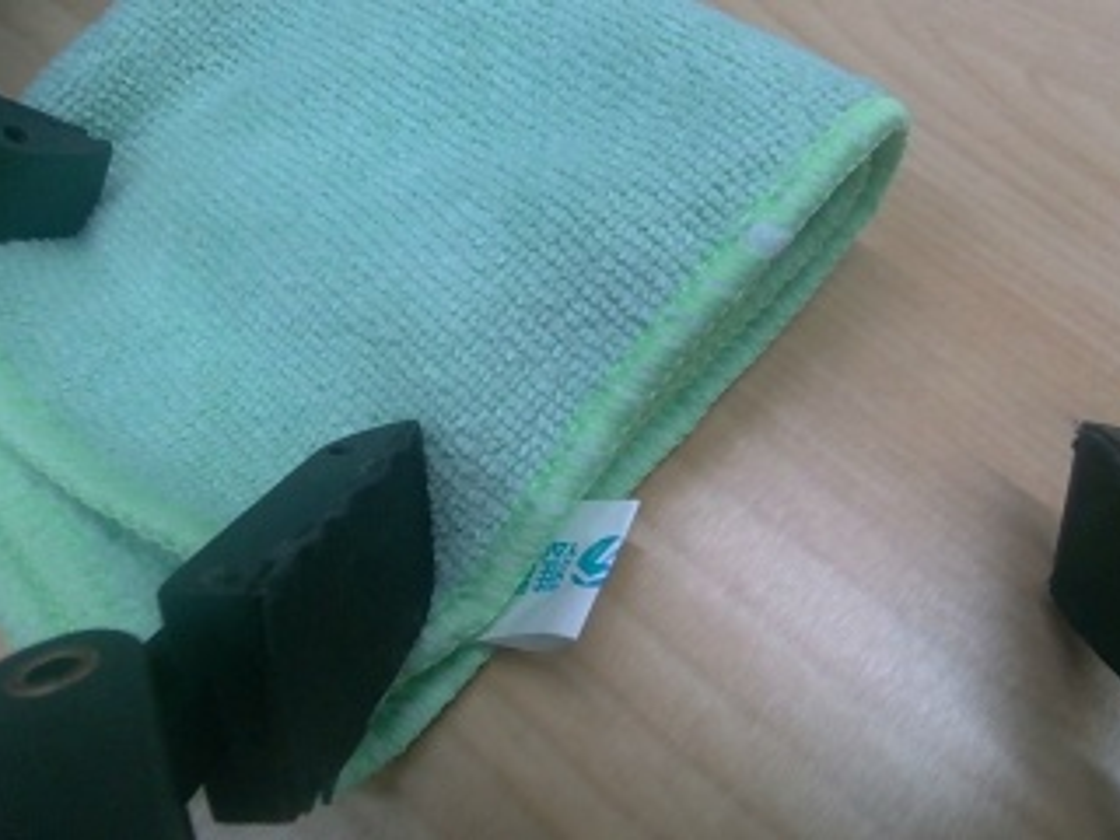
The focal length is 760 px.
The horizontal direction the white label must move in the image to reach the cloth near 390,225 is left.
In image terms, the vertical direction the cloth near 390,225 must move to reach the white label is down.
